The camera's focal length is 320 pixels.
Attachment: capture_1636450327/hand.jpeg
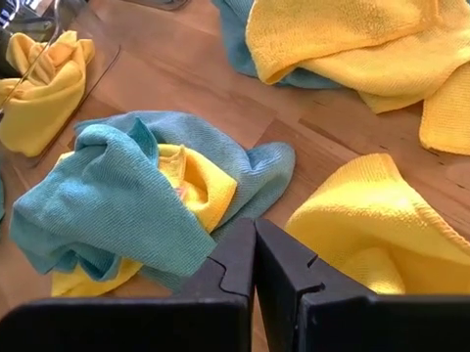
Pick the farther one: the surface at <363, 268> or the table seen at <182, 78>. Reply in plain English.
That's the table seen at <182, 78>.
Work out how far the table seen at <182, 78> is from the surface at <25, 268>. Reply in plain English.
30.1 cm or so.
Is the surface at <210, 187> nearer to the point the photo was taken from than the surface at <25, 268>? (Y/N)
Y
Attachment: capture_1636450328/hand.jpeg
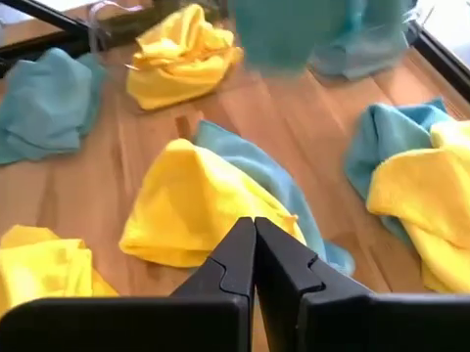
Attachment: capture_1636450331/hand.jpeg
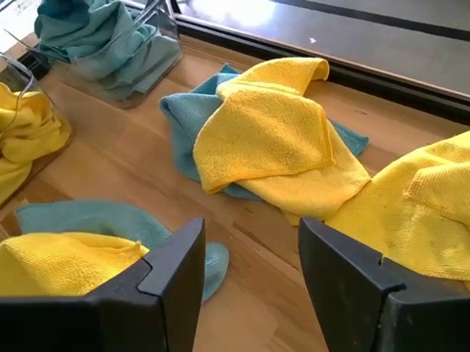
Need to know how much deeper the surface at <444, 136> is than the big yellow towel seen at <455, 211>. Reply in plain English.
6.1 cm.
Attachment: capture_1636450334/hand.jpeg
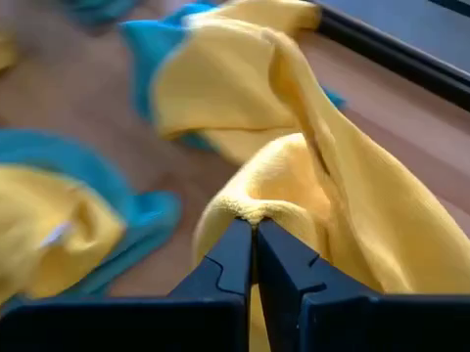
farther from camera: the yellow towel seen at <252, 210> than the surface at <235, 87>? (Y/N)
N
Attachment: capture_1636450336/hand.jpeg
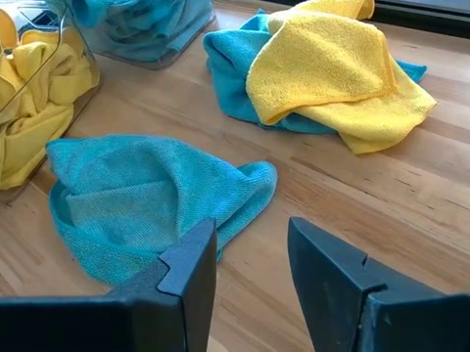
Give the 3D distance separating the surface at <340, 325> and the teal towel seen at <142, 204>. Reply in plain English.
Roughly 26.7 cm.
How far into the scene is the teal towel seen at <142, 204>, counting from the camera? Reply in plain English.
The teal towel seen at <142, 204> sits about 31.0 cm away.
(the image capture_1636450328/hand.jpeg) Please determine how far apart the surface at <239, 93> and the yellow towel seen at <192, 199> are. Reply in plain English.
About 22.3 cm.
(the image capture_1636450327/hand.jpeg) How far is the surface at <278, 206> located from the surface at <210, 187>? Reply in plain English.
Around 6.2 cm.
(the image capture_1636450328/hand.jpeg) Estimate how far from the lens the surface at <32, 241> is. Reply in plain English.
Maybe 37.1 cm.
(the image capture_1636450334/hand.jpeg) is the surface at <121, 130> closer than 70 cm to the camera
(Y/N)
Y
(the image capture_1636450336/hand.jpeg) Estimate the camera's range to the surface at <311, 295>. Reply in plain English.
Roughly 8.5 cm from the viewpoint.
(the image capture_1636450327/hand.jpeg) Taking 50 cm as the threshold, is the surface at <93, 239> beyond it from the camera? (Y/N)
N
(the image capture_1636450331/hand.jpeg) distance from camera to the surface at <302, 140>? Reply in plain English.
That's 32.8 cm.
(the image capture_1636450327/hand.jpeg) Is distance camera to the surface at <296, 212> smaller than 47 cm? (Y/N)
Y
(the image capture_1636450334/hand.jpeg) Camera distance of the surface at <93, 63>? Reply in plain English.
About 39.2 cm.
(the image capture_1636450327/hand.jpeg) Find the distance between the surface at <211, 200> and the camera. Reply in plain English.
Close to 23.4 cm.
